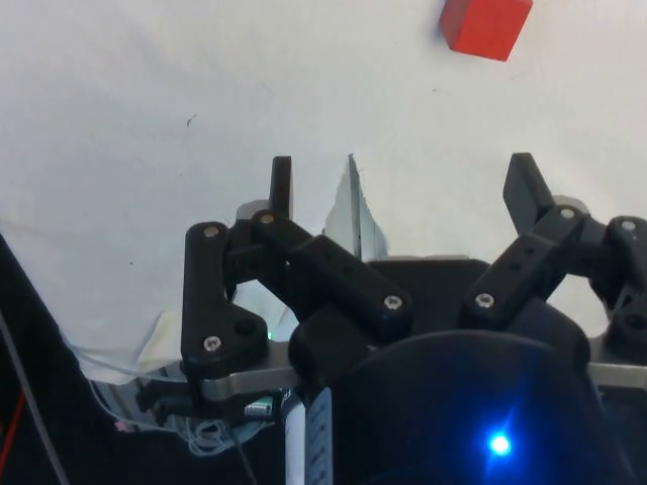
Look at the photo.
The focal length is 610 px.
Work out how far the spot at pixel (476, 106) is from the camera's viewpoint.
A: 57.8 cm
B: 93.8 cm
A
Report the depth difference of the spot at pixel (108, 397) with respect to the spot at pixel (55, 17).
A: 42.6 cm
B: 76.3 cm
C: 13.3 cm
D: 23.8 cm
A
What distance separates the spot at pixel (185, 60) from the spot at pixel (374, 69)?
A: 16.4 cm
B: 9.2 cm
C: 29.4 cm
A
